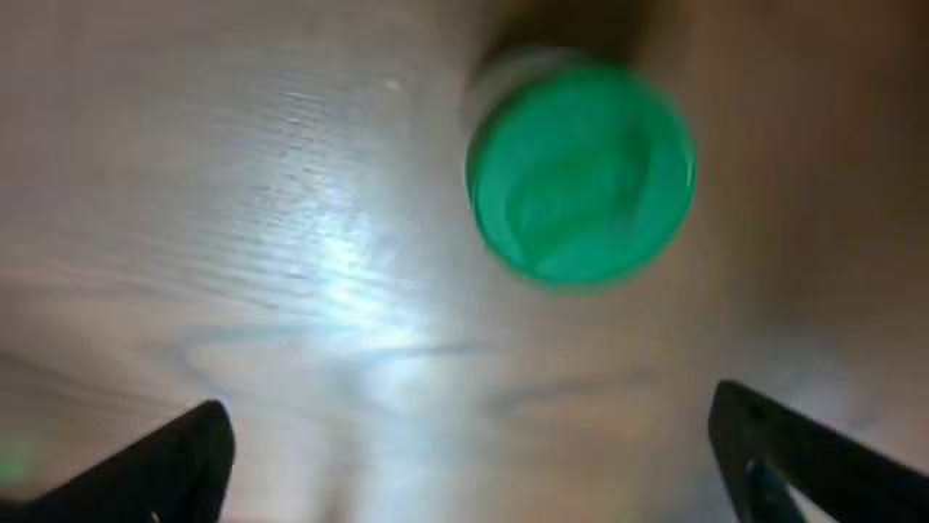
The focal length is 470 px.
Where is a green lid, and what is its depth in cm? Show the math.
Location: (582, 151)
Edge pixels: (500, 256), (658, 98)
Size in the image = sqrt((658 - 500)^2 + (256 - 98)^2) = 223 px
Real size ≈ 6.2 cm
Distance from the camera = focal length * real size / size in the image = 470 * 6.2 / 223 = 13.1 cm
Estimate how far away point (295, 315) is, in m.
0.252
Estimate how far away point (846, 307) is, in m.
0.264
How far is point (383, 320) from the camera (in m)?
0.256
